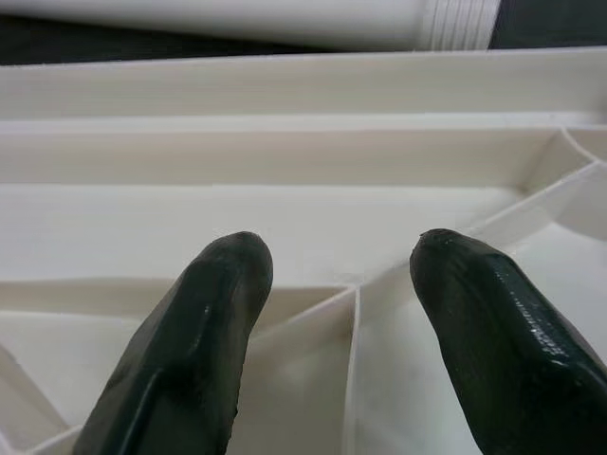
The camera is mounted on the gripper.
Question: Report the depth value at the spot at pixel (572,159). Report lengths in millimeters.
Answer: Approximately 149 millimeters.

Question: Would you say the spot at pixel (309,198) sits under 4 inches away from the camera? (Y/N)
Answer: N.

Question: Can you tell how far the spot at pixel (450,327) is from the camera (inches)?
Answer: Looks like 3.1 inches.

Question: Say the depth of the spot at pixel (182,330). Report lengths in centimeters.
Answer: Estimated at 6.1 centimeters.

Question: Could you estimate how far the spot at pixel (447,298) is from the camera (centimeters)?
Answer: 8.0 centimeters, roughly.

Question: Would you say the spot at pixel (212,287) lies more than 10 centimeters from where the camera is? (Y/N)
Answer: N.

